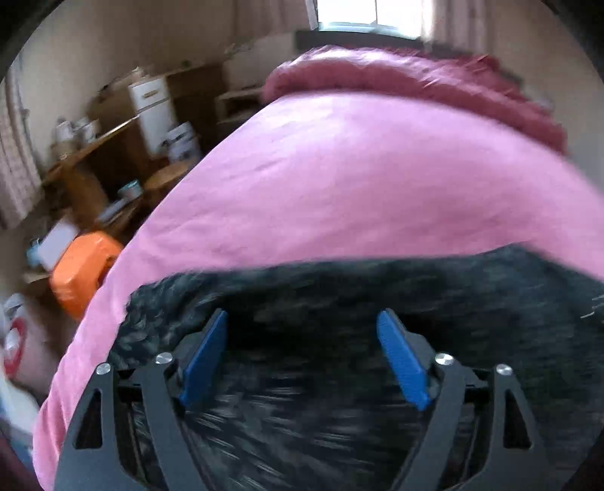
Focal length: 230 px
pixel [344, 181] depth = 8.0 in
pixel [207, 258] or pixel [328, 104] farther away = Pixel [328, 104]
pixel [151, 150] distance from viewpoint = 38.2 in
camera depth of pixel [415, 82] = 24.1 in
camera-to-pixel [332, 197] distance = 7.3 in
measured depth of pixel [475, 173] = 8.2 in
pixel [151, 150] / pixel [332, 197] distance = 49.4 in
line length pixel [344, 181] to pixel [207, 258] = 5.3 in
